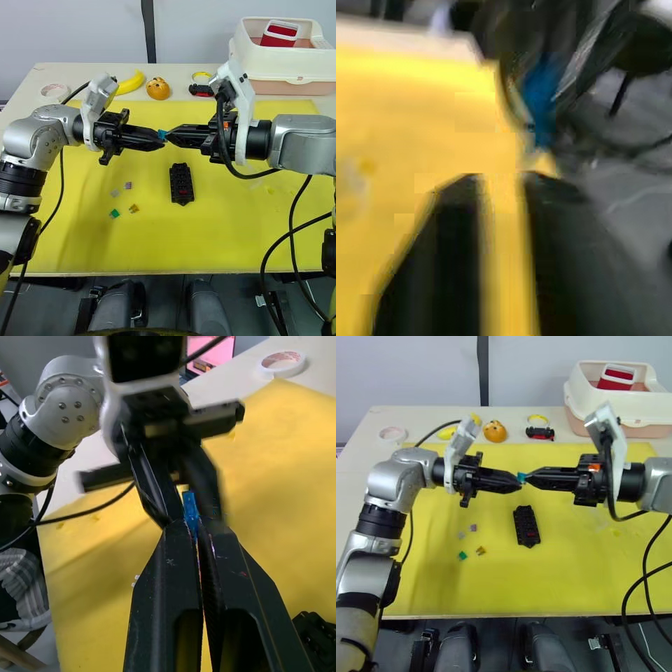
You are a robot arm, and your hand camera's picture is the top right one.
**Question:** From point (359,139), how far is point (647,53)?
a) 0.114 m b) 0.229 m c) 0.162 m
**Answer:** b)

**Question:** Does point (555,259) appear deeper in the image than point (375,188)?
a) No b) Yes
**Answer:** a)

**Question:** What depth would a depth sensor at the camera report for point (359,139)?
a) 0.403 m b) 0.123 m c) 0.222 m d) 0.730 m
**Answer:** a)

